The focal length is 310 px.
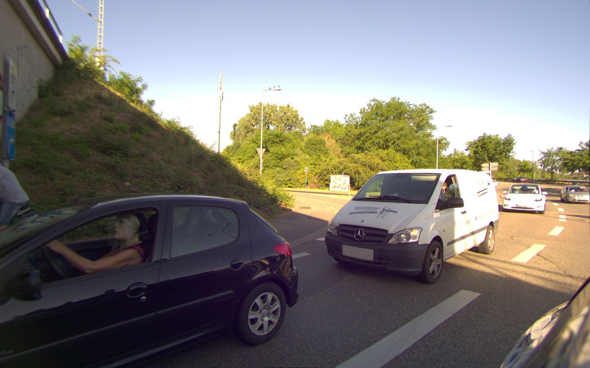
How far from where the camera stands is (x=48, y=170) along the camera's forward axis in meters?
7.87

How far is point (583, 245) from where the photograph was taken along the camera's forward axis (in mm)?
7923

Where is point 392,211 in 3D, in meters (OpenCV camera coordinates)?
(1.66, 0.48, 4.99)

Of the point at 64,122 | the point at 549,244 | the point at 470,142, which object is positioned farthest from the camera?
the point at 470,142

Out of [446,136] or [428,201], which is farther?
[446,136]

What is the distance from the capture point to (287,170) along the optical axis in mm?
46743

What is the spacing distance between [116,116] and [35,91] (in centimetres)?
272

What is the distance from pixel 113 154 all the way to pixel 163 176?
5.27 ft

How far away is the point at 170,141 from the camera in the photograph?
12303mm

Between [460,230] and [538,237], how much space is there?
566cm

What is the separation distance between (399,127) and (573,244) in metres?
41.4

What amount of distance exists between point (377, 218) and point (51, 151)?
29.2ft

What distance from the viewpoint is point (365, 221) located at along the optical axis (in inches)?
198

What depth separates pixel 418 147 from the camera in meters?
44.5

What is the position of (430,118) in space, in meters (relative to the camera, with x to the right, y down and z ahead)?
(22.80, -9.79, 49.86)

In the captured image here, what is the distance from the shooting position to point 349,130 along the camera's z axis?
57073 mm

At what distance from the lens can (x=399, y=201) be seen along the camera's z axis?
521 cm

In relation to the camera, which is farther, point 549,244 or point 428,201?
point 549,244

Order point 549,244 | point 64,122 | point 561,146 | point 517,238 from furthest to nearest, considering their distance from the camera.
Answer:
point 561,146, point 64,122, point 517,238, point 549,244

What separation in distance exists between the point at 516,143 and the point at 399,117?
1787cm

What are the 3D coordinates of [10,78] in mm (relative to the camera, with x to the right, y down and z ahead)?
(-5308, -1864, 5774)

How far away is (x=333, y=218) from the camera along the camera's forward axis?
568 centimetres
